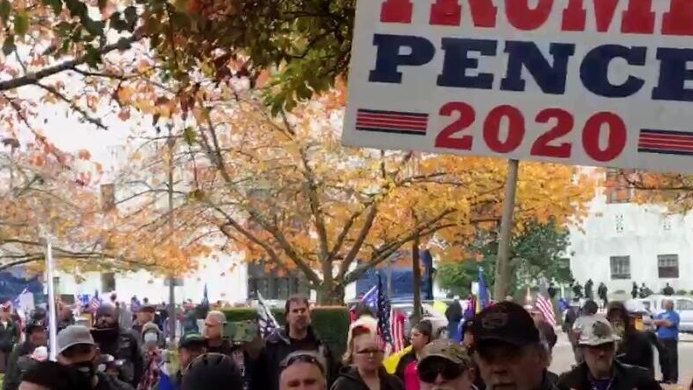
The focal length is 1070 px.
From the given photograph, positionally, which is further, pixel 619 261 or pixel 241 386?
pixel 619 261

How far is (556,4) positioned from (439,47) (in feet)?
1.77

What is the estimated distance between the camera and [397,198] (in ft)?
68.3

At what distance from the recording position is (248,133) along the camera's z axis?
69.6ft

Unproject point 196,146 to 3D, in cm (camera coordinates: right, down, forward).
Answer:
(-293, -95, 2083)

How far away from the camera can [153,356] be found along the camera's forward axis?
1065 cm

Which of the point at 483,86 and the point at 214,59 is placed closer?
the point at 483,86

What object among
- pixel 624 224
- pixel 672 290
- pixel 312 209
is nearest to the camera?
pixel 312 209

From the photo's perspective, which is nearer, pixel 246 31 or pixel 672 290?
pixel 246 31

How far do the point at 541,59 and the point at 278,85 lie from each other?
10.3 ft

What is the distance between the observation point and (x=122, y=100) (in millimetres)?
10110

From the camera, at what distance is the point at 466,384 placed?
465 cm

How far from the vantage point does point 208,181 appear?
71.0 feet

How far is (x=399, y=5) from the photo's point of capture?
481 cm

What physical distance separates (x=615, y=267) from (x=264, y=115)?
48193 millimetres

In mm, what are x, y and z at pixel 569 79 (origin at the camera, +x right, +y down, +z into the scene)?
(938, -488, 4494)

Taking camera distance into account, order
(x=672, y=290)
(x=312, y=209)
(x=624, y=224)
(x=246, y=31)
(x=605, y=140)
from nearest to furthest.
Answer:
(x=605, y=140) < (x=246, y=31) < (x=312, y=209) < (x=672, y=290) < (x=624, y=224)

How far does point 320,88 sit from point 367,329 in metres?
1.56

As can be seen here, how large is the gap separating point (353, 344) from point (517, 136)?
102 inches

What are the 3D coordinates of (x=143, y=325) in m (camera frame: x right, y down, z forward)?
(-3.27, 2.10, 17.09)

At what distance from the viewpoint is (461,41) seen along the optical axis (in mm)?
4678

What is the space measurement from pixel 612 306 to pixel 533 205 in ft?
33.5

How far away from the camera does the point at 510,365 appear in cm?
329
